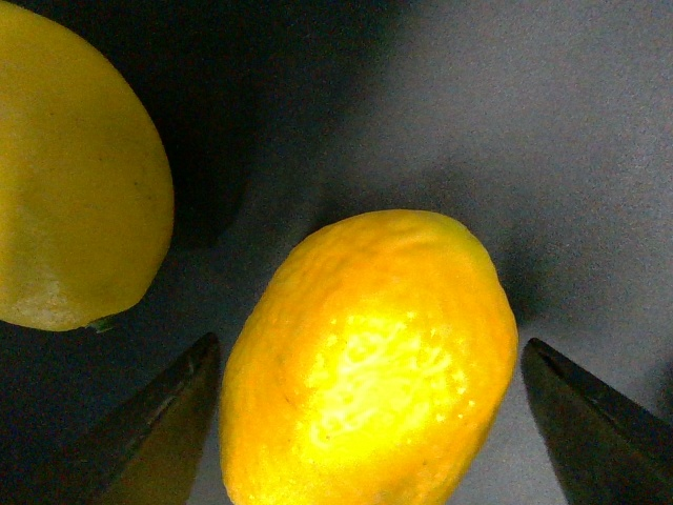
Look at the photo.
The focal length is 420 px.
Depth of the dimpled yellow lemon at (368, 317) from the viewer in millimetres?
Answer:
roughly 69 millimetres
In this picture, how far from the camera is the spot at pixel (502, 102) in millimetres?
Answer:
roughly 101 millimetres
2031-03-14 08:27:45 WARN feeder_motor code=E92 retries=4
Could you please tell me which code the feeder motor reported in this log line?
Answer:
E92
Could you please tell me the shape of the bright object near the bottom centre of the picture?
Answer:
A rounded oval
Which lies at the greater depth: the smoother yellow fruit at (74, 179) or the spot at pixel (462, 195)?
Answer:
the spot at pixel (462, 195)
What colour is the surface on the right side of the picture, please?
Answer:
The surface there is grey.
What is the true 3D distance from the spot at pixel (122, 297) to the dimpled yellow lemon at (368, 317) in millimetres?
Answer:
roughly 62 millimetres
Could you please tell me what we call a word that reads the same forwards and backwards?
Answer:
A palindrome
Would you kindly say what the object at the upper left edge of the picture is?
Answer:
It looks like a smooth, rounded fruit, partly out of view.
